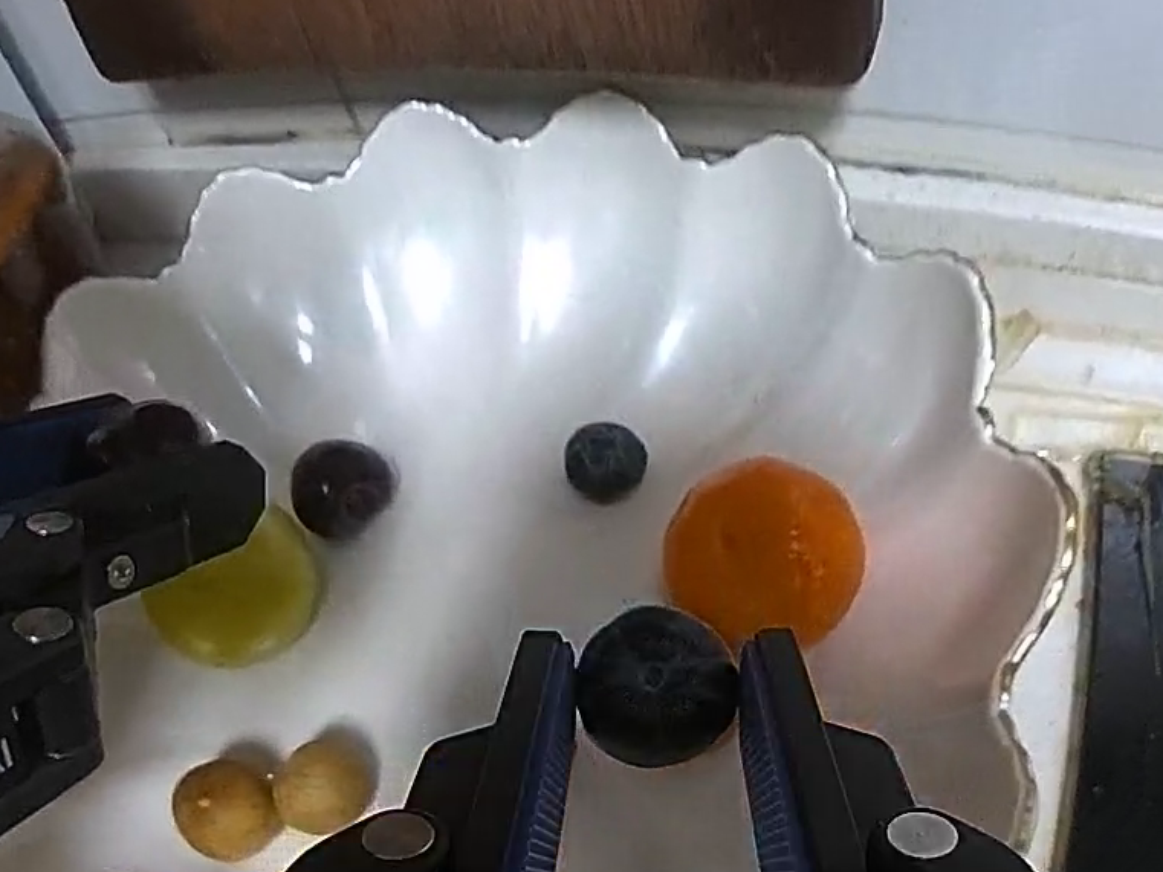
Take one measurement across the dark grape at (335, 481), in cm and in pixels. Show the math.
True span ≈ 2.7 cm
Edge pixels: (304, 450), (374, 520)
Span in pixels = √((374 - 304)² + (520 - 450)²) = 99 px
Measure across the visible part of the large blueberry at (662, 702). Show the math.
True span ≈ 2.2 cm
Edge pixels: (619, 616), (691, 759)
Span in pixels = √((691 - 619)² + (759 - 616)²) = 160 px
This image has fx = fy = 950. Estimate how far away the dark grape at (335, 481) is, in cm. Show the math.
Depth = focal length · true span / span in pixels = 950 · 2.7 / 99 = 25.9 cm
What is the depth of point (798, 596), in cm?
19.3
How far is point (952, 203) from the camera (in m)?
0.257
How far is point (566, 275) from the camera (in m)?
0.280
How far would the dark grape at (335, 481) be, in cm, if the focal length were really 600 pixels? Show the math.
Depth = focal length · true span / span in pixels = 600 · 2.7 / 99 = 16.4 cm
